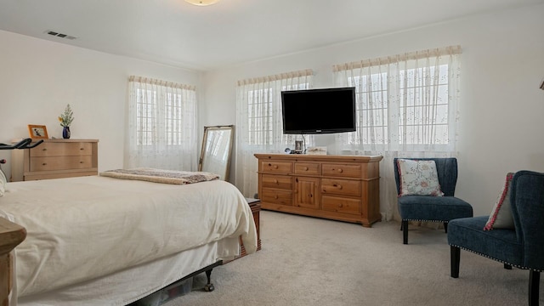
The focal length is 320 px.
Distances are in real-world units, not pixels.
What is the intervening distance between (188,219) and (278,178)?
285 centimetres

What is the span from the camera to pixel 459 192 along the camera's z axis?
385 centimetres

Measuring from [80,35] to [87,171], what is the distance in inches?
72.4

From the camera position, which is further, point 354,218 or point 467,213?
point 354,218

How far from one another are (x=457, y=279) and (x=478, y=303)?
1.26 ft

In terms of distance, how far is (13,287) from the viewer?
67 centimetres

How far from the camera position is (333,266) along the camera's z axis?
8.77 ft

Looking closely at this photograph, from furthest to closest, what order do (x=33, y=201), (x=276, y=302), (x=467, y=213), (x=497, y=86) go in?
(x=497, y=86)
(x=467, y=213)
(x=276, y=302)
(x=33, y=201)

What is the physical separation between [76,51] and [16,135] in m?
1.47

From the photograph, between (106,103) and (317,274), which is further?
(106,103)

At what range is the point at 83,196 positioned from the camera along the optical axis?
1.80 meters

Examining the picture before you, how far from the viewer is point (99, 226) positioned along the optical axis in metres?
1.54

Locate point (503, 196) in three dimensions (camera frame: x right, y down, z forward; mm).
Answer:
(1564, 296, 2154)

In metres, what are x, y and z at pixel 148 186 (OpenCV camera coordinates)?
(-0.85, 0.23, 2.20)

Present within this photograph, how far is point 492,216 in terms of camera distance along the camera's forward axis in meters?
2.20

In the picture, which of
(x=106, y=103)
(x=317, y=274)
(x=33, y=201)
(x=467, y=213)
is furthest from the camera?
(x=106, y=103)

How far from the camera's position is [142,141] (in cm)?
546

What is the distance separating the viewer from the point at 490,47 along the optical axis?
3.66 metres

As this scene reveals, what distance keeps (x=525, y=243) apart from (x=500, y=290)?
1.63 ft

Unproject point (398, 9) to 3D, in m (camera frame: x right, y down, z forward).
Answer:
(1.40, -1.59, 3.53)

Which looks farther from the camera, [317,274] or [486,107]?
[486,107]

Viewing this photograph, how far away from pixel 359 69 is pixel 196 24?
7.47ft

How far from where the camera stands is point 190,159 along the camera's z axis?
20.6 ft
